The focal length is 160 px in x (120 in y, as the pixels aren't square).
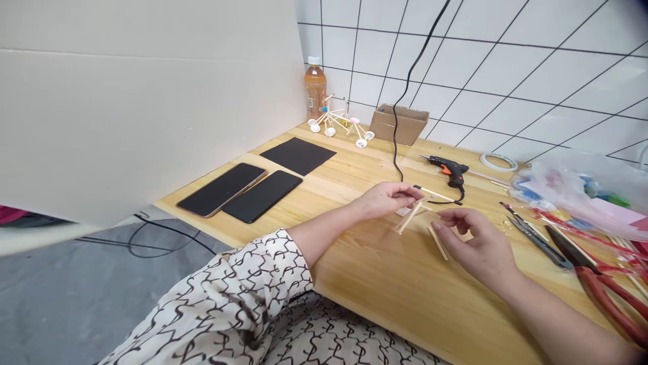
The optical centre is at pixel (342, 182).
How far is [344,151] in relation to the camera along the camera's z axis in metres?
0.45

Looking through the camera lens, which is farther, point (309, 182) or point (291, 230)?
point (309, 182)

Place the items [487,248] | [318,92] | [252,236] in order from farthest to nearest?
[318,92] → [252,236] → [487,248]

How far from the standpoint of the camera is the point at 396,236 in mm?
284

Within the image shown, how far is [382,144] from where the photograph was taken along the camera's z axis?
0.49 m

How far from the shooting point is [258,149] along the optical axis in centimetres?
44.0

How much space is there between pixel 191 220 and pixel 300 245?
0.23 meters

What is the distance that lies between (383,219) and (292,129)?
45.1 cm

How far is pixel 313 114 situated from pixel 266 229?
47.4cm

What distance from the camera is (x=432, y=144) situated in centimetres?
51.8

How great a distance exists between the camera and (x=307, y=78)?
1.417 ft

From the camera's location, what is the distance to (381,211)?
0.727ft

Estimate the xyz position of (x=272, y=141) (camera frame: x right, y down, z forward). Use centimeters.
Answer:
(-20.7, -16.3, 47.1)

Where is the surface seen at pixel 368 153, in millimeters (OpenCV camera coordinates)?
(74, -109, 451)

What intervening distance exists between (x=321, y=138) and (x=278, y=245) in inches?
16.04

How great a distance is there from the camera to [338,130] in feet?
1.76

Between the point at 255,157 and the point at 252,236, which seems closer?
the point at 252,236

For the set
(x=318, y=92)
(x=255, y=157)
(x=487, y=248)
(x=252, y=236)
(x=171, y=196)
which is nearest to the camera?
(x=487, y=248)

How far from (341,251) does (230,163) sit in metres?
0.37

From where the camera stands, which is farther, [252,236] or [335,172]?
[335,172]

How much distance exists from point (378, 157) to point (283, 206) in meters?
0.30

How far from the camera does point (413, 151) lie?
18.80 inches

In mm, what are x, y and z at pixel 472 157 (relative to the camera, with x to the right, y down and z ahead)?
(389, -99, 473)
